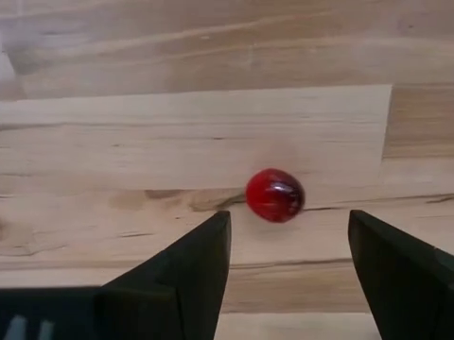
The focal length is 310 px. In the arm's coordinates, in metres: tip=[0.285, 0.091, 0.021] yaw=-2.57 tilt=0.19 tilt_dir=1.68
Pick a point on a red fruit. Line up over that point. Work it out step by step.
Red fruit: pixel (274, 195)
Going straight down, the gripper lands at: (294, 198)
Error right in the picture ≈ -0.008 m
Error up in the picture ≈ 0.001 m
Picture right, in the arm's axes = (cos(yaw), sin(yaw)) = (cos(-2.57), sin(-2.57)) = (-0.841, -0.541)
Picture up, in the arm's axes = (-sin(yaw), cos(yaw)) = (0.541, -0.841)
Move = error right · picture right + error up · picture up = -0.008 · (-0.841, -0.541) + 0.001 · (0.541, -0.841) = (0.007, 0.003) m
New position = tip + move = (0.285, 0.091) + (0.007, 0.003) = (0.292, 0.094) m
Length of the move = √(0.007² + 0.003²) = 0.008 m
Lined up already (within 0.02 m)? 0.008 < 0.02, so yes
